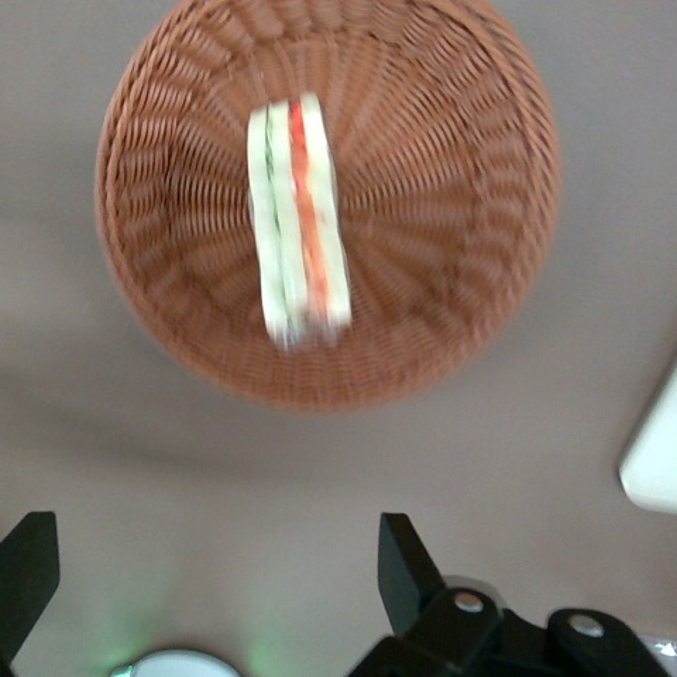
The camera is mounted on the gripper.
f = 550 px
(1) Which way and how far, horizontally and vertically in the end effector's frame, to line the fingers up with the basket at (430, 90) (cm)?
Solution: In the gripper frame, pointing the fingers straight at the basket at (430, 90) calls for a shift of 12.3cm right and 18.5cm up.
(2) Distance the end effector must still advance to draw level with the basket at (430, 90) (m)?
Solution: In the pointing direction, the distance still to close between the jaws and the basket at (430, 90) is 0.226m.
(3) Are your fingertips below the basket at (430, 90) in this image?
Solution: Yes.
